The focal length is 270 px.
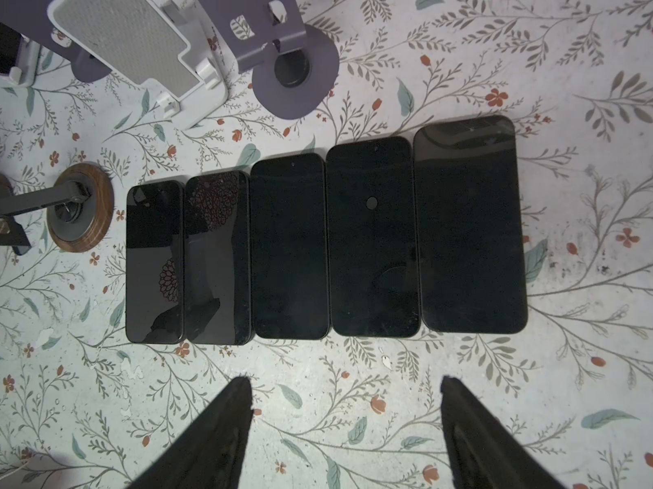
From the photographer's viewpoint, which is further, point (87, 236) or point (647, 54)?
point (87, 236)

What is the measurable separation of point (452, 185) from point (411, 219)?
39 millimetres

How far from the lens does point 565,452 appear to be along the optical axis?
173 millimetres

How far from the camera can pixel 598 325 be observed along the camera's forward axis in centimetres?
17.1

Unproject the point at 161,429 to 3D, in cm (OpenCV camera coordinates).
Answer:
(-15.5, 16.5, 27.8)

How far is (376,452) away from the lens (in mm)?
213

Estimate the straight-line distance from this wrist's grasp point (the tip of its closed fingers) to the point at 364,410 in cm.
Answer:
14.5

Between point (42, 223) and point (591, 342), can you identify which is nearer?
point (591, 342)

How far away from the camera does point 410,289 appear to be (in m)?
0.205

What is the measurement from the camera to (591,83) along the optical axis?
178 mm

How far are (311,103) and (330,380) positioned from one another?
0.225 meters

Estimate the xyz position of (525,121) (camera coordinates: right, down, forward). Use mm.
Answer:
(150, -86, 192)

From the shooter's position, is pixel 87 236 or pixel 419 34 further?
pixel 87 236

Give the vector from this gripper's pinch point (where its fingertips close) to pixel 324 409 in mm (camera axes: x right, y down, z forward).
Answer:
(-7, 78, 133)

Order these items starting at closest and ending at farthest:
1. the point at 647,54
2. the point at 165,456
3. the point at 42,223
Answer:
the point at 165,456
the point at 647,54
the point at 42,223

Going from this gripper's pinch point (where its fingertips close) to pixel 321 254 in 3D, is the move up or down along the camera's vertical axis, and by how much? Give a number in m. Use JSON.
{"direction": "up", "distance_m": 0.041}

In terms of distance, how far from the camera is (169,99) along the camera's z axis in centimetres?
27.9

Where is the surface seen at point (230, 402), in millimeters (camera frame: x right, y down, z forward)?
(-27, 43, 83)

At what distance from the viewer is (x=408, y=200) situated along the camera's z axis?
0.683 ft

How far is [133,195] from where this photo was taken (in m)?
0.294

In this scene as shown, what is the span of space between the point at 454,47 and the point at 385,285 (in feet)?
0.617

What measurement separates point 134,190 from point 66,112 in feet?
0.527

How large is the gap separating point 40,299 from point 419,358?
421 mm

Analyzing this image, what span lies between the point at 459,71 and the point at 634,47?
0.114 metres

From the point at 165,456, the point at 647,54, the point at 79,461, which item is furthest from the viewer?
the point at 79,461

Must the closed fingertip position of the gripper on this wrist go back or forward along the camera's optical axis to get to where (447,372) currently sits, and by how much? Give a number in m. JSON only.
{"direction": "forward", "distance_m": 0.105}

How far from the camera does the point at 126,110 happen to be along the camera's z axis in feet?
1.047
